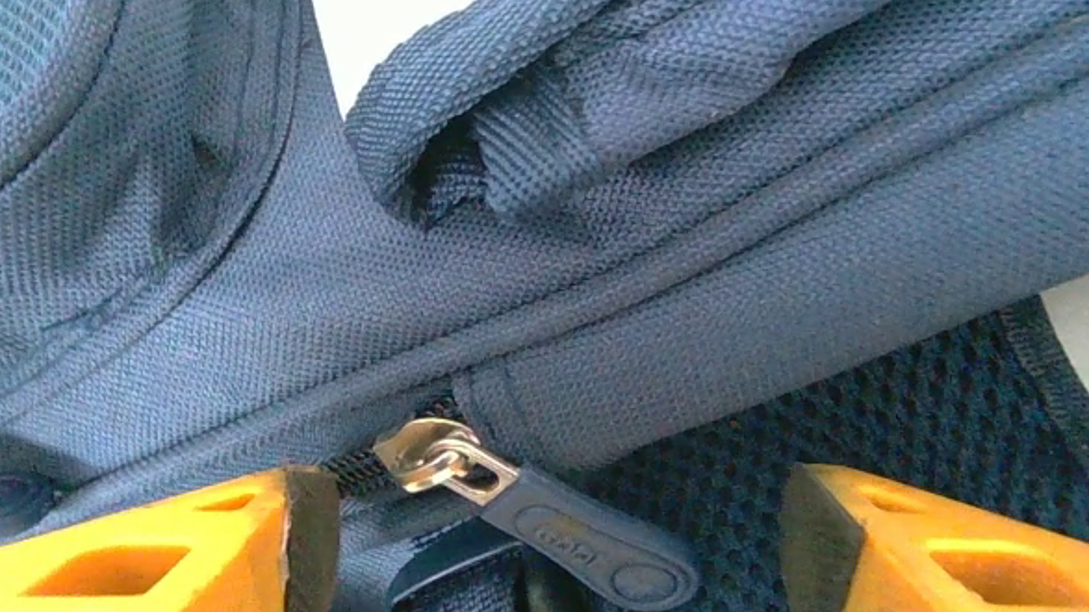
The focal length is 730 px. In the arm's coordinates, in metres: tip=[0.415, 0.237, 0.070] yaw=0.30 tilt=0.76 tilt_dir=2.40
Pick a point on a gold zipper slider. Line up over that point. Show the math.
Gold zipper slider: pixel (429, 455)
Going straight down, the gripper lands at: (559, 500)
Offset right in the image ≈ -0.014 m
Offset up in the image ≈ 0.005 m
Image right, in the arm's axes = (cos(yaw), sin(yaw)) = (cos(0.30), sin(0.30)) = (0.955, 0.296)
Image up, in the arm's axes = (-sin(yaw), cos(yaw)) = (-0.296, 0.955)
Move = offset right × image right + offset up × image up = -0.014 × (0.955, 0.296) + 0.005 × (-0.296, 0.955) = (-0.015, 0.001) m
New position = tip + move = (0.415, 0.237) + (-0.015, 0.001) = (0.400, 0.238) m
Distance to move = √((-0.015)² + 0.001²) = 0.015 m
Lined up already (within 0.02 m)? 0.015 < 0.02, so yes
